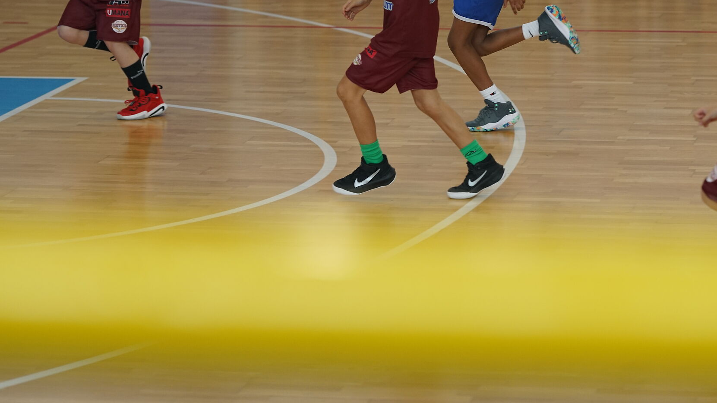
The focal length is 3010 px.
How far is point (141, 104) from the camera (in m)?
13.94
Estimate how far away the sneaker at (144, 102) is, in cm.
1398.5
